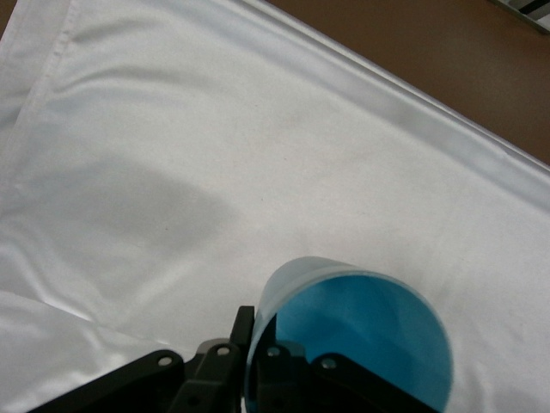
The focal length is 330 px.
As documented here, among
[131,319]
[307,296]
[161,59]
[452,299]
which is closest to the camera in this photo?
[307,296]

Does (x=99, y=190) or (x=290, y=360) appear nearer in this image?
(x=290, y=360)

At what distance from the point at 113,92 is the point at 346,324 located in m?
0.298

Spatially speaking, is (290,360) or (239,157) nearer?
(290,360)

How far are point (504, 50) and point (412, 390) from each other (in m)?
0.365

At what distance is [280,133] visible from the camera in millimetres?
338

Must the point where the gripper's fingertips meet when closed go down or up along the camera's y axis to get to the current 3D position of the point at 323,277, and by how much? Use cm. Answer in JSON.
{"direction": "up", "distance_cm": 3.1}

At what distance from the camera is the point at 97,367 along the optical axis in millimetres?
352

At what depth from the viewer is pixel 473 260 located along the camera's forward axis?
372 millimetres

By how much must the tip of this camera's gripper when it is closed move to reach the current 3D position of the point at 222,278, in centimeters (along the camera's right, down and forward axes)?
(-4.8, 1.0, 18.7)

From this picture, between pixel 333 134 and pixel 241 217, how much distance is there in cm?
12.7

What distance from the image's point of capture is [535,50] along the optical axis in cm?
35.0

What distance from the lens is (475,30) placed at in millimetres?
343

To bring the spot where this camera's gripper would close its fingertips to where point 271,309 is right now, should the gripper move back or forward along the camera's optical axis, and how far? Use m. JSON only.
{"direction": "back", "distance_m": 0.024}

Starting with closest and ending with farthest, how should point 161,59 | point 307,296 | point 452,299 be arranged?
point 307,296, point 161,59, point 452,299

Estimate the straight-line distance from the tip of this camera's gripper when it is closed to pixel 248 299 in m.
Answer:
0.196

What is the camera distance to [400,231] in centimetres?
36.1

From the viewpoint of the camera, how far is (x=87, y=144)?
32.4 centimetres

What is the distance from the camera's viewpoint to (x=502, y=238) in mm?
371

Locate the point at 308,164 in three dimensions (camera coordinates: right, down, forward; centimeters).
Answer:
(3.2, -4.7, 34.5)

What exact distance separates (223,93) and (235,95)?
0.036 feet

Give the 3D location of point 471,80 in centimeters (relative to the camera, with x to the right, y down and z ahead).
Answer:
(20.5, -13.7, 34.9)

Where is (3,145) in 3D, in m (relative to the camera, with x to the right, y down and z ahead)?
(-0.265, -0.062, 0.318)

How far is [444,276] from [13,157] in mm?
464

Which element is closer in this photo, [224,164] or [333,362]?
[333,362]

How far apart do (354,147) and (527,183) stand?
201 millimetres

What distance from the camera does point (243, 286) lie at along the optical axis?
354 millimetres
